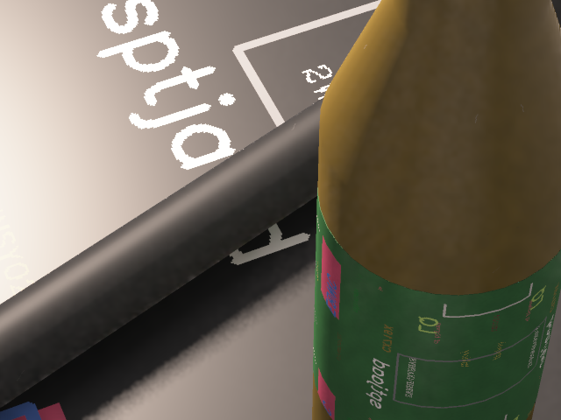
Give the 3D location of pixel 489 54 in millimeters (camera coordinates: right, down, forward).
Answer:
(41, -31, 337)

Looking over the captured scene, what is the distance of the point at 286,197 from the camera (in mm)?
518

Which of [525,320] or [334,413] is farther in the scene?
[334,413]

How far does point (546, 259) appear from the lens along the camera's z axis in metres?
0.380

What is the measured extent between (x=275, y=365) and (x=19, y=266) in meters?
0.086

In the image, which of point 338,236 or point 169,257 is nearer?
point 338,236

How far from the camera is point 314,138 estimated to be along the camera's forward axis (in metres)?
0.523

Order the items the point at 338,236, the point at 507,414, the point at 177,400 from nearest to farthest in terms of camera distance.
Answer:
the point at 338,236 < the point at 507,414 < the point at 177,400

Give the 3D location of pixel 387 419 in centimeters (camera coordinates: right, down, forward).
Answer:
(2.7, 5.2, 42.3)

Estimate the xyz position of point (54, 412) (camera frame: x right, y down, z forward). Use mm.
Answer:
(-65, 58, 492)

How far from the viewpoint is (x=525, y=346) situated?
405 mm

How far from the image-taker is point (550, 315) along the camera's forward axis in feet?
1.339

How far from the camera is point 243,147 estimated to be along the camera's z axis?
55.4 centimetres

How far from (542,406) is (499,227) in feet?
0.482

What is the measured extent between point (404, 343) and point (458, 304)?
2.1cm

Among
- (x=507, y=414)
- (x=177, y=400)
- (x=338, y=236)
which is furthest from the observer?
(x=177, y=400)

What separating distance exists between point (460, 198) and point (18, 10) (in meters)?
0.279

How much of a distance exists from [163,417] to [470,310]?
138 mm

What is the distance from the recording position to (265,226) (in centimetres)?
51.9

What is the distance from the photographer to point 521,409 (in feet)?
1.419

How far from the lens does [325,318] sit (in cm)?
41.6

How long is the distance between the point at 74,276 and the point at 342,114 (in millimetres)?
150
